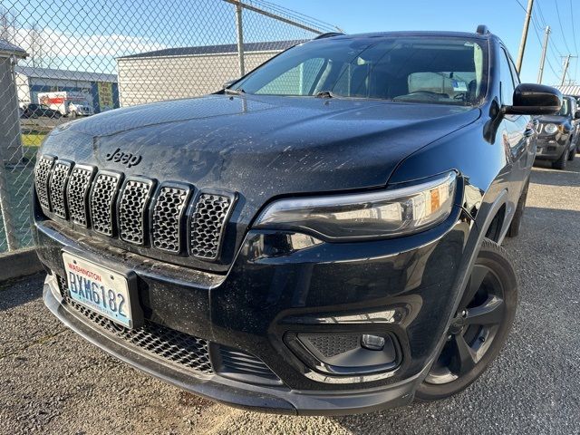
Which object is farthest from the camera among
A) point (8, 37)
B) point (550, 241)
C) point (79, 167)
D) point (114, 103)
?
point (114, 103)

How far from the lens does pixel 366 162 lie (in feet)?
4.41

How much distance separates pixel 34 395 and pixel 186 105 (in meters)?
1.56

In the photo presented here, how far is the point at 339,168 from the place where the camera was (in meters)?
1.33

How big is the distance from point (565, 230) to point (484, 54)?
3.26 meters

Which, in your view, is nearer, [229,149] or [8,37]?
[229,149]

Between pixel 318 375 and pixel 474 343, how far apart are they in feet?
3.18

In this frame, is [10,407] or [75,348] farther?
[75,348]

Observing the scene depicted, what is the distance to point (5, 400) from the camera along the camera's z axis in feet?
6.55

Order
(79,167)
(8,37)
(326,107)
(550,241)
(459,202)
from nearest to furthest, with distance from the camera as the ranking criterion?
(459,202) → (79,167) → (326,107) → (8,37) → (550,241)

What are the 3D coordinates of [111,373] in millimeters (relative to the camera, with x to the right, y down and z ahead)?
(-902, 788, 2209)

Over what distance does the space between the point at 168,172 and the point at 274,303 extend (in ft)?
1.88

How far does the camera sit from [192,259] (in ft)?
4.65

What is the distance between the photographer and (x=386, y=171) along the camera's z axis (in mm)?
1322

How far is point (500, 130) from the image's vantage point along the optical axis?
2.15 metres

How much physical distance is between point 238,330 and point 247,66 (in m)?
8.92

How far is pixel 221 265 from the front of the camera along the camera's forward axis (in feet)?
4.47

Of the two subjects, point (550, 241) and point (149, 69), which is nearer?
point (550, 241)

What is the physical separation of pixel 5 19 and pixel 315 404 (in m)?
3.75

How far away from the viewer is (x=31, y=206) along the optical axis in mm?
2131

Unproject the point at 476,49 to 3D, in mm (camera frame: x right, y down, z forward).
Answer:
(1109, -1001, 2609)

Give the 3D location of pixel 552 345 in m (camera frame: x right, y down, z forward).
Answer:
(1.48, 0.73, 2.48)

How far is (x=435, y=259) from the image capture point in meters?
1.34
